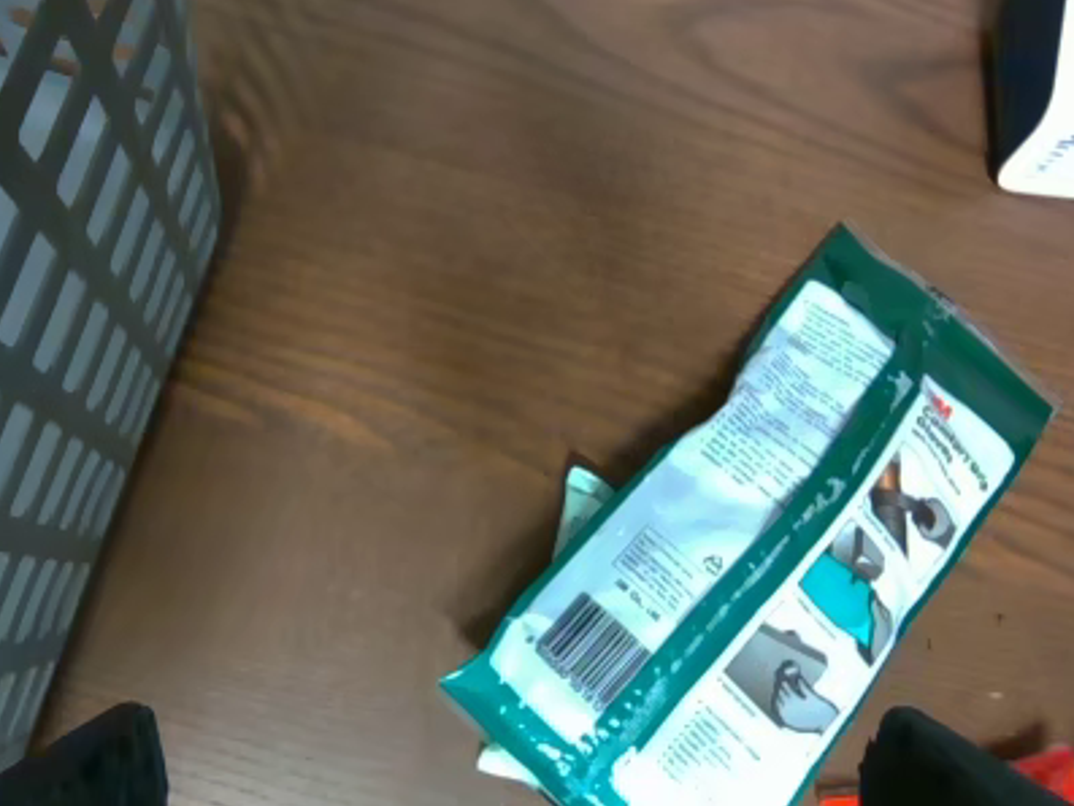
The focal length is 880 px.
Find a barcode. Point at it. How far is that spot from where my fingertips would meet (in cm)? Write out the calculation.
Where the fingertips would meet: pixel (498, 755), depth ≈ 9.5 cm
Barcode: pixel (588, 645), depth ≈ 33.9 cm
Ahead = object depth - fingertip depth = 33.9 - 9.5 = 24.4 cm
Right of the fingertips ≈ 3.2 cm
Down from the fingertips ≈ 4.3 cm
Total distance = sqrt(ahead^2 + right^2 + down^2) = sqrt(24.4^2 + 3.2^2 + 4.3^2) = 25.0 cm
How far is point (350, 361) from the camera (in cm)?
39.7
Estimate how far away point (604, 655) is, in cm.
33.8
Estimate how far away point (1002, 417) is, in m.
0.406
